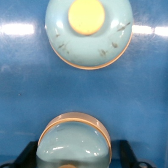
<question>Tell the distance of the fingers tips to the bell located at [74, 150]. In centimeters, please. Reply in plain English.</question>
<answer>Distance from the claw tips to the bell located at [74, 150] is estimated at 5.4 centimeters.</answer>
